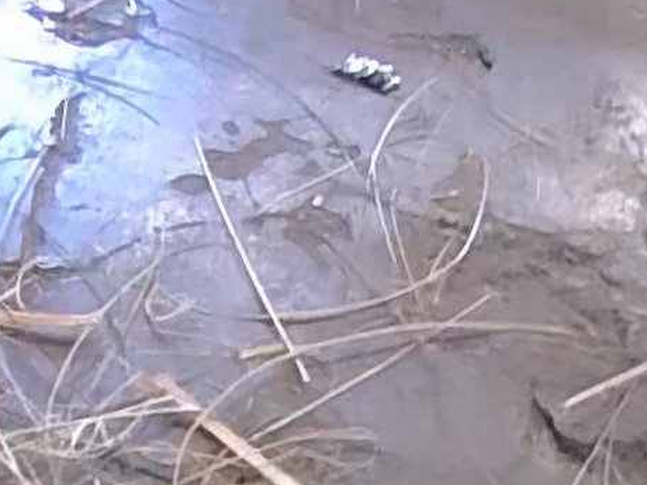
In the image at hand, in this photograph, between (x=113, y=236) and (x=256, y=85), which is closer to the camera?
(x=113, y=236)

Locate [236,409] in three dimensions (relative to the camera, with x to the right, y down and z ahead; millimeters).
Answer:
(-77, 147, 812)

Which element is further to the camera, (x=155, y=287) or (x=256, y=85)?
(x=256, y=85)

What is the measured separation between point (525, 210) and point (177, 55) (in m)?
0.553

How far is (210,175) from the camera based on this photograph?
1.091 metres

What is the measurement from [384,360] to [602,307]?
0.284 m

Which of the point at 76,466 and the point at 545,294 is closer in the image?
the point at 76,466

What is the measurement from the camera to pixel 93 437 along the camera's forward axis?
2.455 ft

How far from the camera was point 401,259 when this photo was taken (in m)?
1.029

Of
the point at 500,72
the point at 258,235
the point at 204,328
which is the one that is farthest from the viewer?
the point at 500,72

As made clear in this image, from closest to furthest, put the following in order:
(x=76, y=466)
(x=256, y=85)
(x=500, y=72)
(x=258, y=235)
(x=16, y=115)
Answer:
(x=76, y=466) → (x=258, y=235) → (x=16, y=115) → (x=256, y=85) → (x=500, y=72)

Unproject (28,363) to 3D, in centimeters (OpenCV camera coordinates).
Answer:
(-26.3, 10.8, 81.1)

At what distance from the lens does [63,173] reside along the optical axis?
41.35 inches

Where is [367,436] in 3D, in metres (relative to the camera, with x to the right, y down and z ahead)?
(0.038, 0.169, 0.810)

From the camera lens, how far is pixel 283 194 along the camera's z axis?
3.575 feet

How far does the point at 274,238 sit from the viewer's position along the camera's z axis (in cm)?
102.0

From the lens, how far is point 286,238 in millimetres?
1025

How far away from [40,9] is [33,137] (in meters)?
0.370

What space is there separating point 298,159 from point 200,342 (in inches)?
14.20

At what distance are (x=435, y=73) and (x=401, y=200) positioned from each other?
1.225ft

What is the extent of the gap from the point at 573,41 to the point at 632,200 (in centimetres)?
54.6

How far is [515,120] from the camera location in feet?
4.414

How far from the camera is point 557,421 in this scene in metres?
0.870
